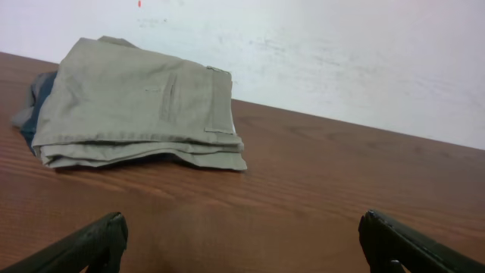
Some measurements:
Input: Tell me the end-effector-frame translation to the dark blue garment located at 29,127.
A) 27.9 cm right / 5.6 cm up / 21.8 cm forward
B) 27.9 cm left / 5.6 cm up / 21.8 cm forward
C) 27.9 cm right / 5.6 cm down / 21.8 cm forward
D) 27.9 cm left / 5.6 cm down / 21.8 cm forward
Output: D) 27.9 cm left / 5.6 cm down / 21.8 cm forward
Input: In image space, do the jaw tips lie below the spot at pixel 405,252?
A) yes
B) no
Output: B) no
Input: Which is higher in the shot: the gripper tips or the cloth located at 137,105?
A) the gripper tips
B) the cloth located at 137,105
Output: B) the cloth located at 137,105
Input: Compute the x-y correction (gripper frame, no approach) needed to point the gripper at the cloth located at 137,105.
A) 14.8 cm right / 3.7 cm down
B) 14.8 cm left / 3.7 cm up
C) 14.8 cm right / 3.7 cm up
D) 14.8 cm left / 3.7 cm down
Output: D) 14.8 cm left / 3.7 cm down
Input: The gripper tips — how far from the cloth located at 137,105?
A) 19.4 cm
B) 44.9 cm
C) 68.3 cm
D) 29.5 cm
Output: D) 29.5 cm
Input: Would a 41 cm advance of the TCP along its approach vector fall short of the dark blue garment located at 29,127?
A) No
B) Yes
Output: A) No
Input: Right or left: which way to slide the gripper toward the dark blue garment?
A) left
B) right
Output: A) left
